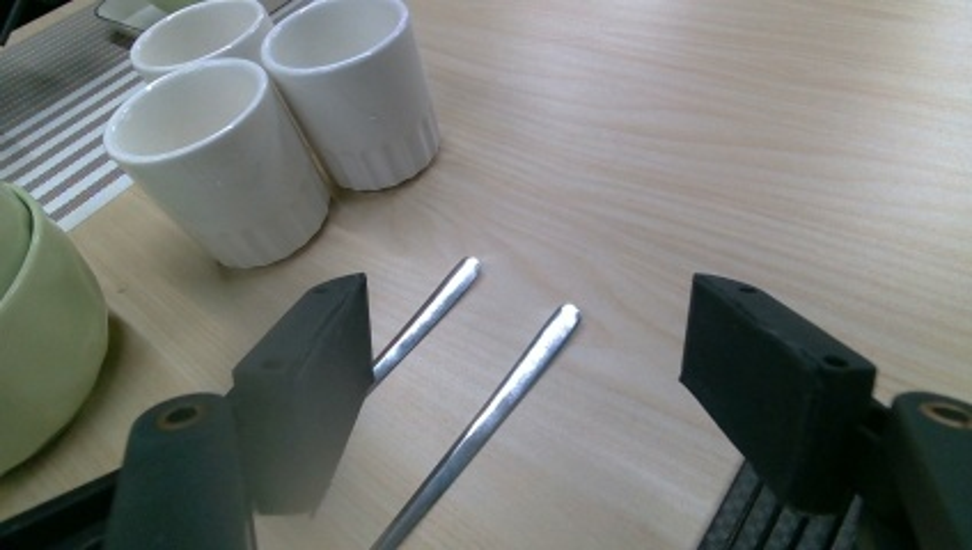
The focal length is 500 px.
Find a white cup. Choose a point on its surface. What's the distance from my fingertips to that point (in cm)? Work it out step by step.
Where the fingertips would meet: at (525, 303), depth ≈ 11.2 cm
White cup: at (205, 143), depth ≈ 17.0 cm
Forward = object depth − fingertip depth = 17.0 − 11.2 = 5.8 cm
Right of the fingertips ≈ -10.5 cm
Down from the fingertips ≈ -5.1 cm
Distance = √(forward² + right² + down²) = √(5.8² + (-10.5)² + (-5.1)²) = 13.0 cm
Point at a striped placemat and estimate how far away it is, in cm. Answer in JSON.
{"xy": [69, 76], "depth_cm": 37.6}
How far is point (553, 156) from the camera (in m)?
0.237
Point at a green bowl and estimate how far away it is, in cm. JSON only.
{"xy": [51, 303], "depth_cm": 16.2}
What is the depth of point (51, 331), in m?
0.162
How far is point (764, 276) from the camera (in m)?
0.182
